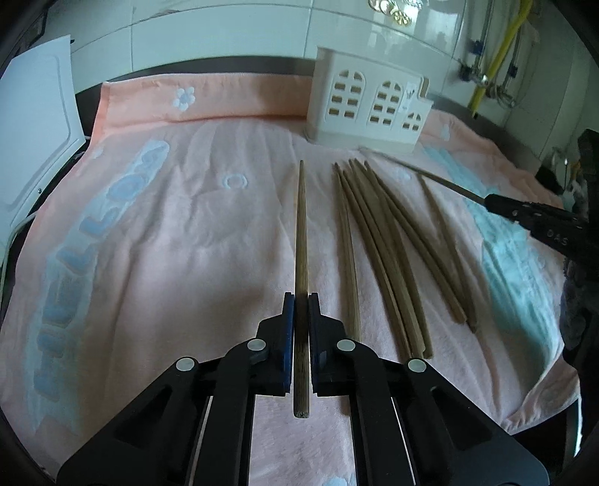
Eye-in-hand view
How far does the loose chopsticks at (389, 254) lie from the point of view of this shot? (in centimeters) roughly 18.6 centimeters
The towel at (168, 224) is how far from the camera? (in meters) roughly 0.178 meters
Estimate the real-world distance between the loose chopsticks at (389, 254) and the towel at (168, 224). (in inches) roughly 7.6 inches
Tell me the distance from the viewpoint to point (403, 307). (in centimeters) roughly 15.5 centimeters
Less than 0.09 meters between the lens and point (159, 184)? no
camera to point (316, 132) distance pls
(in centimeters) roughly 30.3 centimeters
